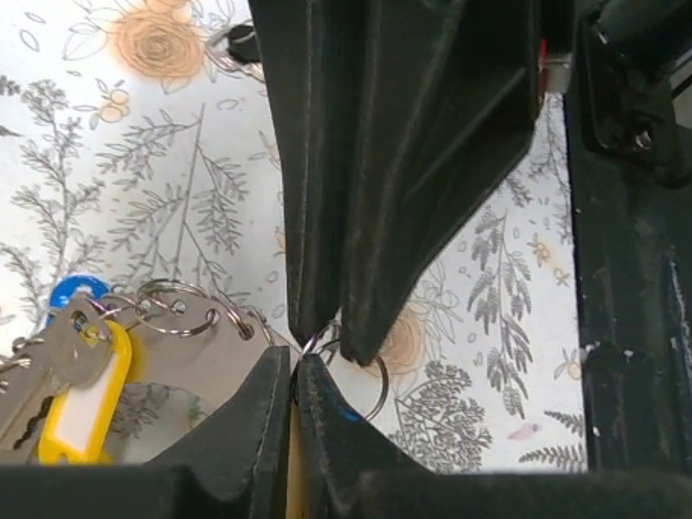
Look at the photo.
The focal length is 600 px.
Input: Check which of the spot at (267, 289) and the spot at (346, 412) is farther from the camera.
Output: the spot at (267, 289)
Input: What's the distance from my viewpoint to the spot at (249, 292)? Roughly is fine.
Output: 25 cm
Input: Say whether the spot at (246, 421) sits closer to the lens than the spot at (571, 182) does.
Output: yes
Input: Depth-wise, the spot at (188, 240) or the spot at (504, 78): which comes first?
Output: the spot at (504, 78)
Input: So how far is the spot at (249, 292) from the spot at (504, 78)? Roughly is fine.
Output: 14 cm
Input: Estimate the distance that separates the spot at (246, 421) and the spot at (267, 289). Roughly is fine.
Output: 16 cm
